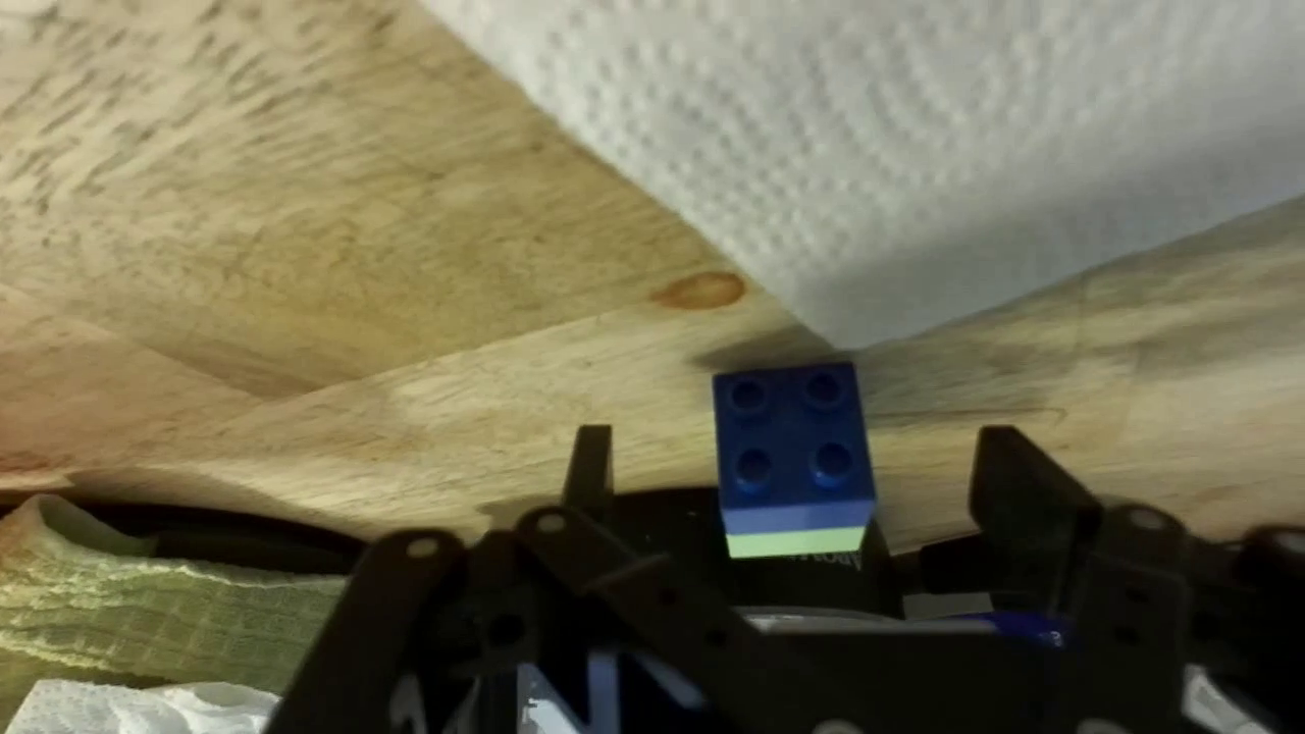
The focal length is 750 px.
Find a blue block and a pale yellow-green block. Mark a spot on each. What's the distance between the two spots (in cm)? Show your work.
Blue block: pixel (790, 426), depth ≈ 16.0 cm
Pale yellow-green block: pixel (836, 538), depth ≈ 17.7 cm
Difference across the image ≈ 3.1 cm
Depth difference = 17.7 − 16.0 = 1.7 cm
Total distance = √(difference across the image² + depth difference²) = √(3.1² + 1.7²) = 3.5 cm
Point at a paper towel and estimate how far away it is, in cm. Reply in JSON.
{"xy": [922, 151], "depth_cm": 9.6}
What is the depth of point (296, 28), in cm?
8.6
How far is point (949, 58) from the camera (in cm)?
8.3
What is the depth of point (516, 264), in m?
0.129
